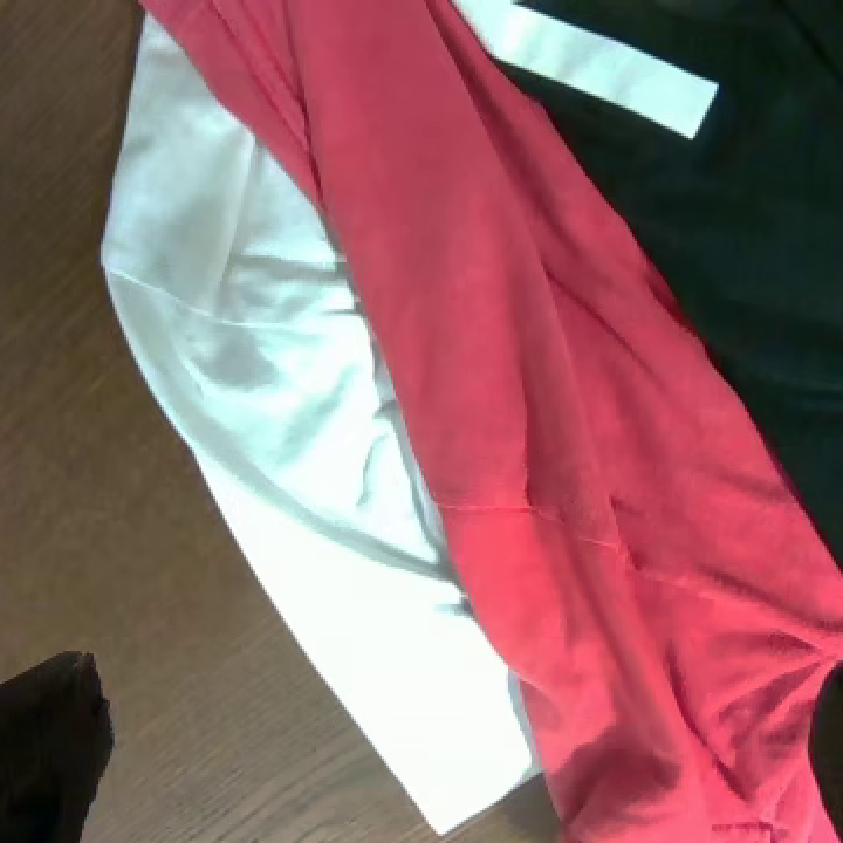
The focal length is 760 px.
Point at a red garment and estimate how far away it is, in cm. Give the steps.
Position in the image: (666, 605)
Endpoints: (417, 456), (680, 323)
Apparent size = √((680 - 417)² + (456 - 323)²) = 295 px
True size ≈ 8.5 cm
Depth = focal length × true size / apparent size = 760 × 8.5 / 295 = 21.9 cm
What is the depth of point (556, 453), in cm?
21.6
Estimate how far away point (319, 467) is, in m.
0.240
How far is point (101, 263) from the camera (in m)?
0.244
